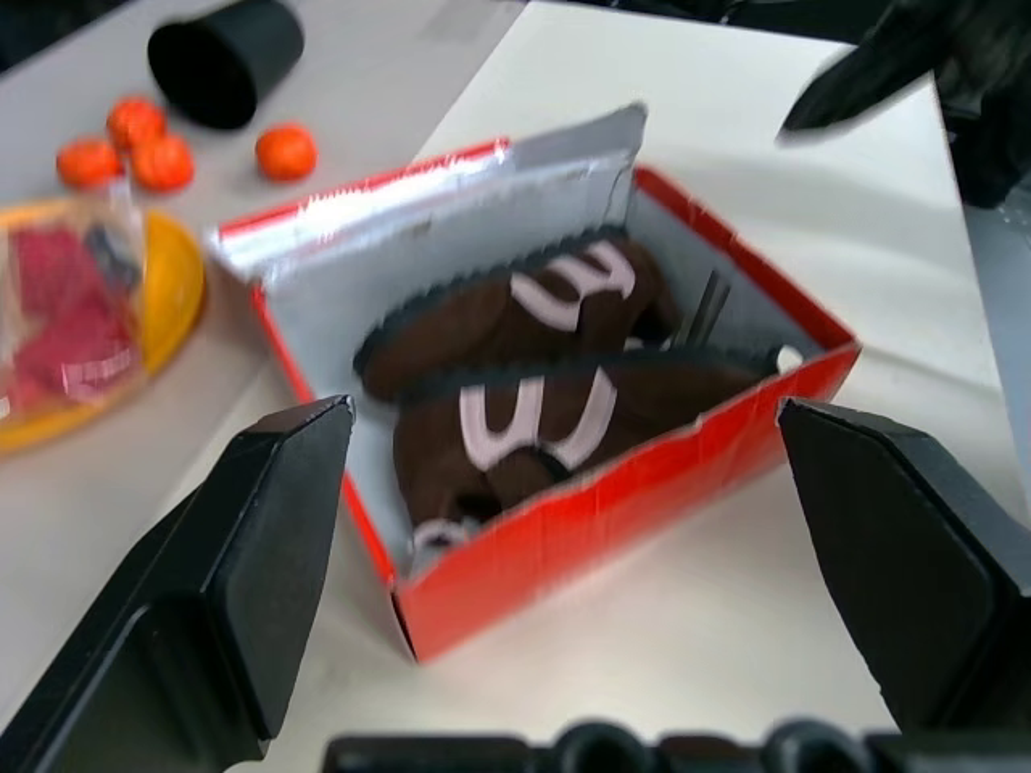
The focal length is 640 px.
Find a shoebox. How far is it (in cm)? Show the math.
Position in the image: (334, 258)
Endpoints: (462, 152), (652, 533)
Span in the image = √((652 - 462)² + (533 - 152)²) = 426 px
Physical span ≈ 20.8 cm
Distance from the camera = focal length · physical span / span in the image = 640 · 20.8 / 426 = 31.2 cm
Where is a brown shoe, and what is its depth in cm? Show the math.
Position in the image: (592, 293)
Endpoints: (362, 348), (663, 278)
Span in the image = √((663 - 362)² + (348 - 278)²) = 309 px
Physical span ≈ 15.4 cm
Distance from the camera = focal length · physical span / span in the image = 640 · 15.4 / 309 = 31.9 cm
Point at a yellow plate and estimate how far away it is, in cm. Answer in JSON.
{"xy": [173, 281], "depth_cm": 37.1}
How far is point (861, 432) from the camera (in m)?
0.081
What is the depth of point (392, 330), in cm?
30.3
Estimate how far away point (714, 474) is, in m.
0.263
